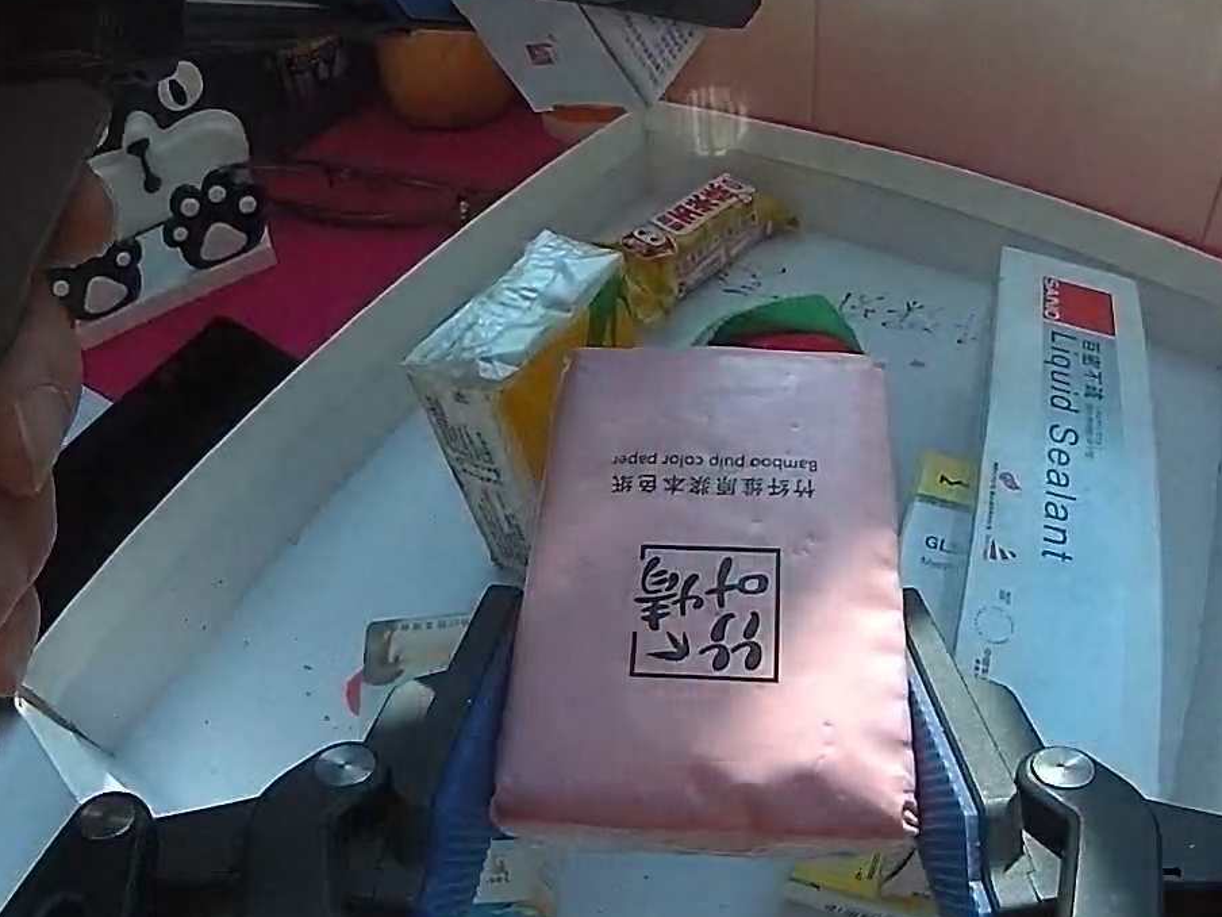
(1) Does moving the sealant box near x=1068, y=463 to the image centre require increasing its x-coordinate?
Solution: No.
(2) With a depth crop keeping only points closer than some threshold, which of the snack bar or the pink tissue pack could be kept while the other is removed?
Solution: The pink tissue pack.
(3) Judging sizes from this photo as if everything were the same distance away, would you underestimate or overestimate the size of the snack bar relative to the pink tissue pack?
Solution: Underestimate.
